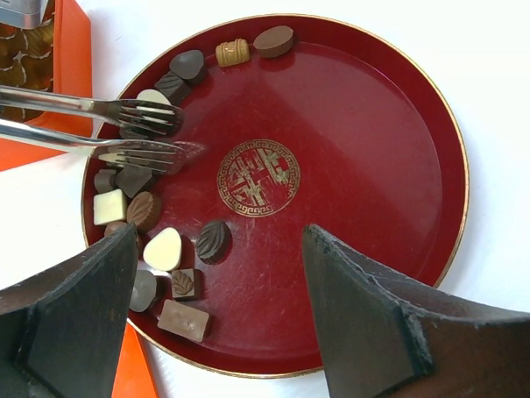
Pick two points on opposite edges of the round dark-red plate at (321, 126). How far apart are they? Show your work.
Real span ~ 29.1 cm
Edges: (291, 15), (302, 371)
Span in pixels = sqrt((302 - 291)**2 + (371 - 15)**2) = 356 px
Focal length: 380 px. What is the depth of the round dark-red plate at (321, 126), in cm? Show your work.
Distance from the camera = focal length * real span / span in pixels = 380 * 29.1 / 356 = 31.1 cm
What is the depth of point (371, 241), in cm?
27.9
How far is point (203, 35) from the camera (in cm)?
35.7
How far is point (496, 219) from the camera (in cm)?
26.7
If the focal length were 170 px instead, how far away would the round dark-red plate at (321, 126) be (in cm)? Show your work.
Distance from the camera = focal length * real span / span in pixels = 170 * 29.1 / 356 = 13.9 cm
